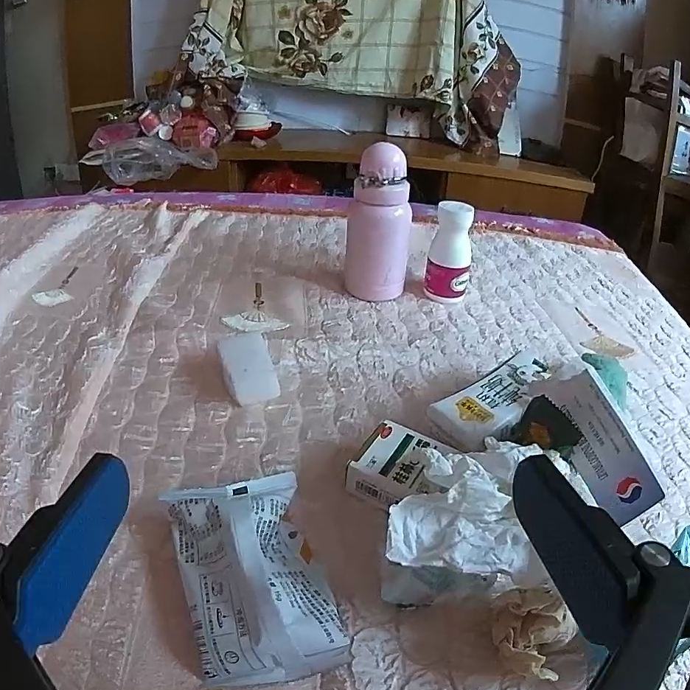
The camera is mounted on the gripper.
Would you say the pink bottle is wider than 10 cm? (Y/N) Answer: N
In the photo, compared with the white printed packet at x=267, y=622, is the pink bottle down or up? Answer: up
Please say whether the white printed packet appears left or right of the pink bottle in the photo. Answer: left
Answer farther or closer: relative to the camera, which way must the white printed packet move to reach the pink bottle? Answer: farther
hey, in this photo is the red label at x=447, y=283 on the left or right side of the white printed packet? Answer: right
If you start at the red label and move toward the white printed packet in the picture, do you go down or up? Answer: down
